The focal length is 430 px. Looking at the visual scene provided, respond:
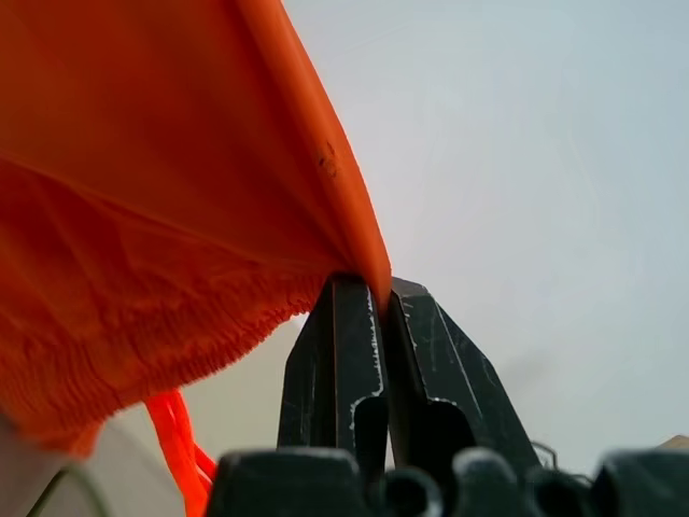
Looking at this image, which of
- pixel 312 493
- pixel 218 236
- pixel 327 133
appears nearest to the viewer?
pixel 312 493

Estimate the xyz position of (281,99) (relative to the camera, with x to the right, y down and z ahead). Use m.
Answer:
(-0.010, -0.028, 0.074)

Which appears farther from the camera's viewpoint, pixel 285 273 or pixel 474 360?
pixel 285 273

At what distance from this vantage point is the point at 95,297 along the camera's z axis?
0.418 ft

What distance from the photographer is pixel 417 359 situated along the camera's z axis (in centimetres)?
6.5

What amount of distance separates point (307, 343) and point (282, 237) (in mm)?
31

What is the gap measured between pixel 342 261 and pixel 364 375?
0.028m

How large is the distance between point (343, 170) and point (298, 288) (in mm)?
40

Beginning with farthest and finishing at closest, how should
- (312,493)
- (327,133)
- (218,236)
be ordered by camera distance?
(218,236) > (327,133) > (312,493)

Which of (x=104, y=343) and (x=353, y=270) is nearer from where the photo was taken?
(x=353, y=270)

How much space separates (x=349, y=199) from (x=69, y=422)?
131 mm

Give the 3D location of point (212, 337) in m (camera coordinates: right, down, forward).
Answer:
(-0.036, 0.023, 0.121)

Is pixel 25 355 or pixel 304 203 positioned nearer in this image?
pixel 304 203

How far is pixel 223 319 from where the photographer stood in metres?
0.119

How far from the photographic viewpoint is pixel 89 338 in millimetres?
131

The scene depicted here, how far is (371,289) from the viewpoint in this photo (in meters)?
0.078

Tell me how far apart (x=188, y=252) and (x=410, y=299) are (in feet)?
0.218

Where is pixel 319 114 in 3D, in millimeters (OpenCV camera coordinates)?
(-3, -24, 71)

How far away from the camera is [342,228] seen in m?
0.079

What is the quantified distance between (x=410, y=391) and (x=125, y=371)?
0.337ft

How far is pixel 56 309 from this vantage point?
128 millimetres

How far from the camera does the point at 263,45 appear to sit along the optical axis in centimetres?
6.9

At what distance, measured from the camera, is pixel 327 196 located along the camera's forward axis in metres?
0.077
